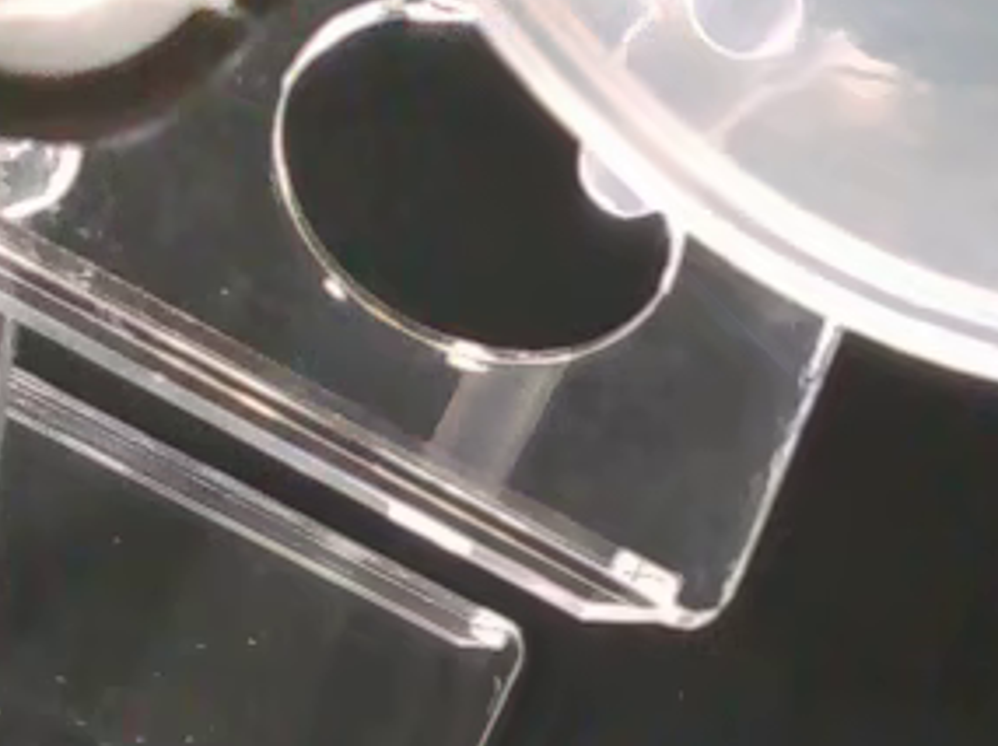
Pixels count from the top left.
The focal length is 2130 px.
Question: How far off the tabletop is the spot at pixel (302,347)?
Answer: approx. 18.6 centimetres

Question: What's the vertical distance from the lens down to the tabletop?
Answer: approx. 37.9 centimetres

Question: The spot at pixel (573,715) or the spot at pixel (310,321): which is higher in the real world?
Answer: the spot at pixel (310,321)

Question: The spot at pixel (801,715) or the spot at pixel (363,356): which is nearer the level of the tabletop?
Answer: the spot at pixel (801,715)

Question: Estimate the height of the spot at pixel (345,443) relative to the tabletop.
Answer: approx. 18.5 centimetres

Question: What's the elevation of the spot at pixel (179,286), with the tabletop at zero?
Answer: approx. 18.6 centimetres

